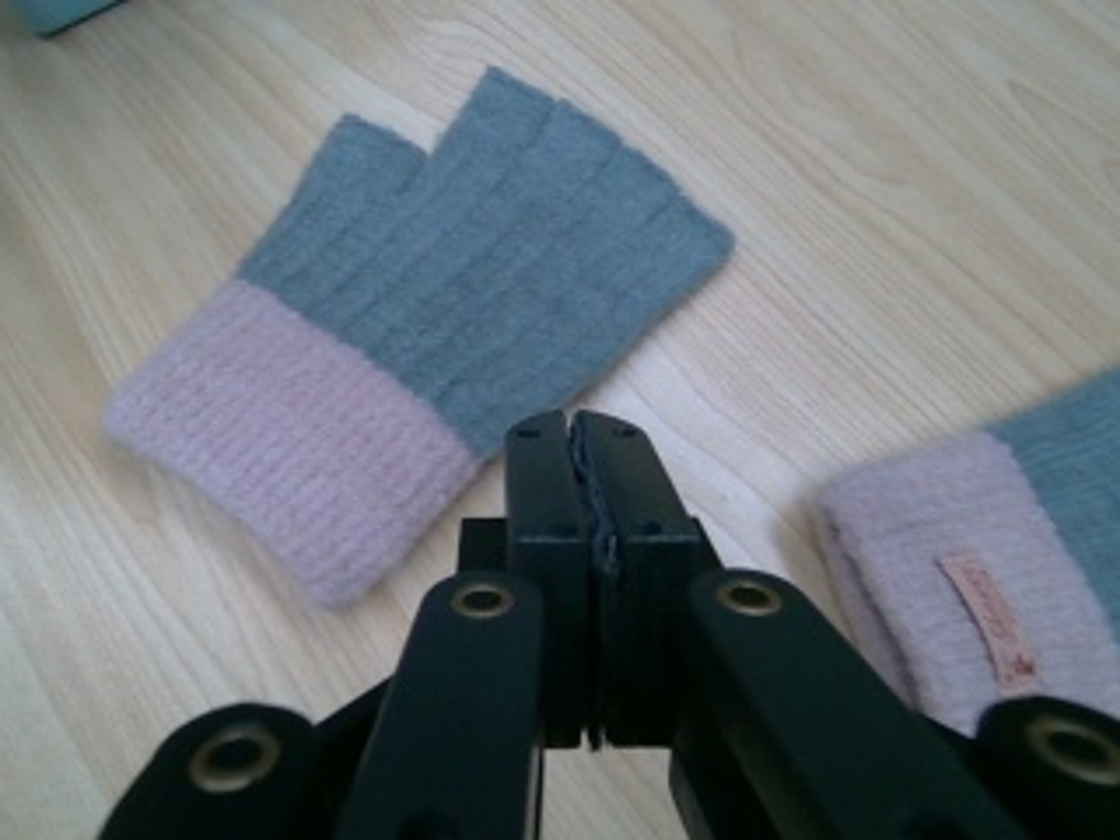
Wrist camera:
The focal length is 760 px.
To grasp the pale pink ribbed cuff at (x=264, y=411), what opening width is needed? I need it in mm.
49

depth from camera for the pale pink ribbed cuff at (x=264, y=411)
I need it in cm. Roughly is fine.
19

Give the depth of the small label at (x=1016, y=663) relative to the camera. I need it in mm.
175

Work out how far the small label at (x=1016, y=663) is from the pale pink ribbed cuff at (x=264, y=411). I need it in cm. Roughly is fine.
19

